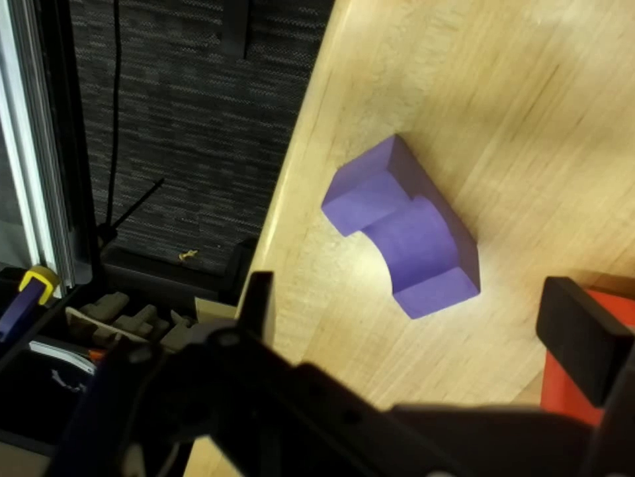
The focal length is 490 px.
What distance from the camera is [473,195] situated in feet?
0.78

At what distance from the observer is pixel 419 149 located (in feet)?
0.76

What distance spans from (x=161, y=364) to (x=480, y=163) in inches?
6.96

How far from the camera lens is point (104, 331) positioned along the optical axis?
54.91 inches

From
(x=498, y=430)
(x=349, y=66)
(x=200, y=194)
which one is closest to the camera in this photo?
(x=498, y=430)

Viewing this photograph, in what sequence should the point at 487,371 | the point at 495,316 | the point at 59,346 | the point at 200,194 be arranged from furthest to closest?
1. the point at 200,194
2. the point at 59,346
3. the point at 487,371
4. the point at 495,316

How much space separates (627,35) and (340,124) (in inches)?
4.73

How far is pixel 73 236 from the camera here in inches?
17.84

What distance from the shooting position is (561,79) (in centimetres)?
20.0

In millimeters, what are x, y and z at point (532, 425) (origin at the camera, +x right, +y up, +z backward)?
(41, -35, -91)

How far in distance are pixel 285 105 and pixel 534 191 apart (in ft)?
3.66

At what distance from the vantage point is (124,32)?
1.28 meters

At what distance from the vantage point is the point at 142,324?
1452 millimetres

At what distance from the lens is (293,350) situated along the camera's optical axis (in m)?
0.33

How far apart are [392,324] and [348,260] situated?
2.10 inches

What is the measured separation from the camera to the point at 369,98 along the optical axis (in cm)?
22.3

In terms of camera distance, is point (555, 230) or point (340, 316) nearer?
point (555, 230)

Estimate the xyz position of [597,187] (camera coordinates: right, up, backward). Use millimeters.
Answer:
(128, 23, -221)

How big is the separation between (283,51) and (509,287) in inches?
42.49

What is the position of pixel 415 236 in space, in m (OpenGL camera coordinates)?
(0.047, 0.001, -0.234)

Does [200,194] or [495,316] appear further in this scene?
[200,194]

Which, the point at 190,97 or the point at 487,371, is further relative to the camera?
the point at 190,97

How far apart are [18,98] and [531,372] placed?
1.300 ft
